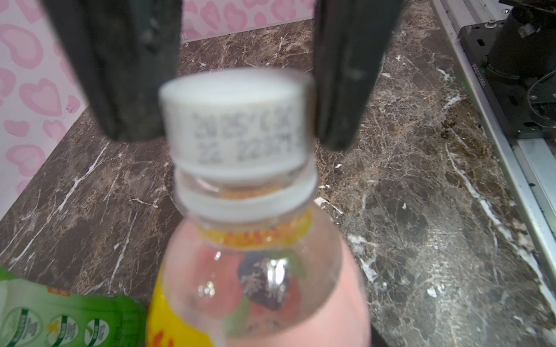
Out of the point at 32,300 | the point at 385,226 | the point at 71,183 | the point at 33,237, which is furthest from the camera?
the point at 71,183

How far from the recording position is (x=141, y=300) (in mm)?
250

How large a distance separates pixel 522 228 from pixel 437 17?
0.35 metres

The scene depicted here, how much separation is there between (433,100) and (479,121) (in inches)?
2.19

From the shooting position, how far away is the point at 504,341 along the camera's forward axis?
184mm

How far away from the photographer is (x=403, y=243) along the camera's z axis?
9.16 inches

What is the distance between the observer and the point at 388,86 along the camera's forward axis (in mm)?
348

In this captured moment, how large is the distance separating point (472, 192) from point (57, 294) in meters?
0.38

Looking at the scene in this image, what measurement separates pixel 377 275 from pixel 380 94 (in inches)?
9.30

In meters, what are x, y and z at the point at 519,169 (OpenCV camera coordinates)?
(0.242, -0.003, 0.250)

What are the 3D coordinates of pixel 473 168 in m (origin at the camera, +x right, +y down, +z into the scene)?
(0.206, -0.004, 0.260)

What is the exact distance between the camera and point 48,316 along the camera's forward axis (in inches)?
5.84

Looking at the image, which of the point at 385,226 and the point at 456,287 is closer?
the point at 456,287

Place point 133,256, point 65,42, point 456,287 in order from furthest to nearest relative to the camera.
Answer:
point 133,256, point 456,287, point 65,42

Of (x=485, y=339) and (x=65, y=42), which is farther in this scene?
(x=485, y=339)

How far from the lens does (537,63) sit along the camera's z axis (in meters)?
0.28

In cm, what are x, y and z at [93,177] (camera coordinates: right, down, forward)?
(-31.4, 0.6, 37.6)

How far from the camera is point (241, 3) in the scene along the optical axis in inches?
22.74

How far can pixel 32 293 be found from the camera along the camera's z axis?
0.475ft

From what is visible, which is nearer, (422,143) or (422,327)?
(422,327)

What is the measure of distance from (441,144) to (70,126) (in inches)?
26.33

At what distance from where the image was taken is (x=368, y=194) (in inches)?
10.49

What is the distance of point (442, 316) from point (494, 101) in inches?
9.48
